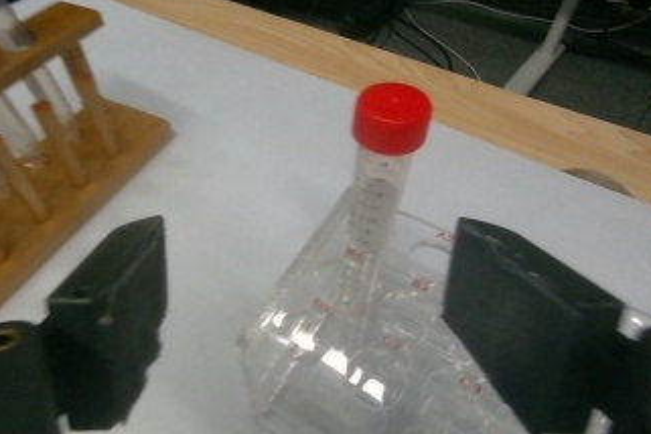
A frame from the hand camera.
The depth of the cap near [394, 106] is twelve centimetres.
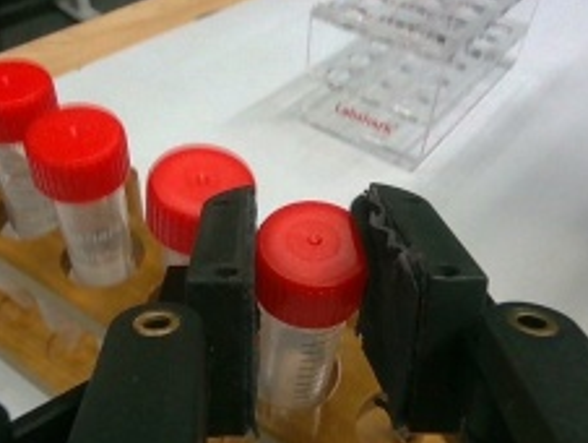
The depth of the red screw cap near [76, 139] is twelve centimetres.
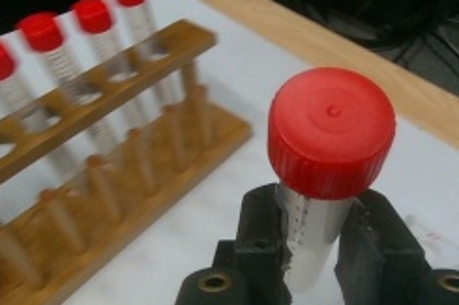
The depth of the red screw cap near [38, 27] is twenty-one centimetres.
